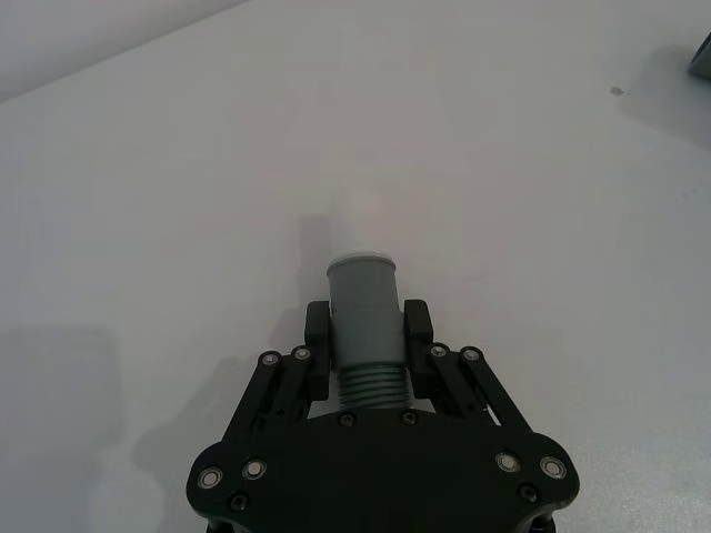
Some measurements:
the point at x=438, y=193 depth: 20.7 centimetres
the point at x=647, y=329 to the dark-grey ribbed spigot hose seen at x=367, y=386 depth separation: 2.4 centimetres
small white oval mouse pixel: Small white oval mouse not found
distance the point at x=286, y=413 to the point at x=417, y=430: 4.1 centimetres
